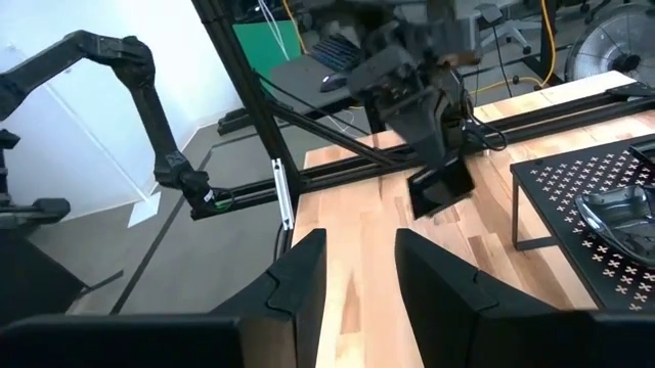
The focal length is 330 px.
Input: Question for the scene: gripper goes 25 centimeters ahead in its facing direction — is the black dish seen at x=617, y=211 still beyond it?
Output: nope
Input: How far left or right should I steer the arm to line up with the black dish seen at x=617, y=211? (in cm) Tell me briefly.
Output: About 24 centimeters to the right, I think.
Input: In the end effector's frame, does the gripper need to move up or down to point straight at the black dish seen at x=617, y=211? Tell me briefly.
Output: Move the gripper down.
